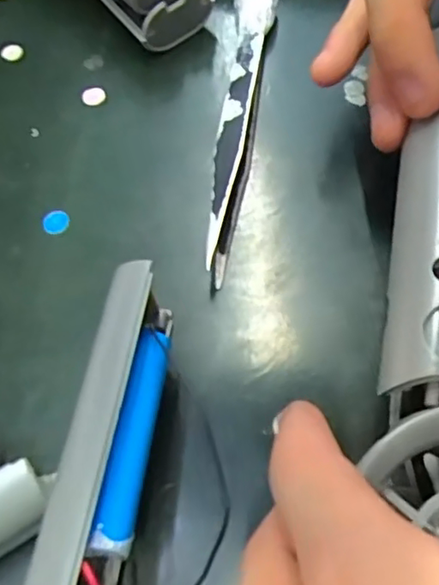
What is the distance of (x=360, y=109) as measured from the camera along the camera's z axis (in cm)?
20.3

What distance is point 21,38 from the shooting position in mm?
227

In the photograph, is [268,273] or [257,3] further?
[257,3]

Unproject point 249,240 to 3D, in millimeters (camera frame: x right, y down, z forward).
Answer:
(10, -18, 189)

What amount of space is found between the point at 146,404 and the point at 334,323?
6.3 centimetres

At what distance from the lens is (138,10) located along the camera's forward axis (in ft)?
0.66

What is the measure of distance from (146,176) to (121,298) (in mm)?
67

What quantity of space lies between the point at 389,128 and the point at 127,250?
91 millimetres

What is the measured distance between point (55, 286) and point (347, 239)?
94 millimetres

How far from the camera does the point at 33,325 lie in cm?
18.6

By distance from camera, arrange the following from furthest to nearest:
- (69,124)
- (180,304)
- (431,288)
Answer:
(69,124) > (180,304) > (431,288)

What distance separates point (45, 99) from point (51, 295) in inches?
3.11

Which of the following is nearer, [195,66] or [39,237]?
[39,237]

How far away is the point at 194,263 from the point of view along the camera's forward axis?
18.7cm

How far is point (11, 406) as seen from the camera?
179mm

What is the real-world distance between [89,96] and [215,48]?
5.3 centimetres

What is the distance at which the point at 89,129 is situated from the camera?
211mm

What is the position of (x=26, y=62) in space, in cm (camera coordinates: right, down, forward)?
(-7.5, -9.1, 22.6)

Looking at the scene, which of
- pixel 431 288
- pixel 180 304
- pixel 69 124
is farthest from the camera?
pixel 69 124

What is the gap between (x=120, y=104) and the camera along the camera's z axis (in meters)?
0.21

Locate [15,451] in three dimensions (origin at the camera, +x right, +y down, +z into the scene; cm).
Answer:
(-5.5, 4.3, 17.5)

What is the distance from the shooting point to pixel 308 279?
18.3 centimetres
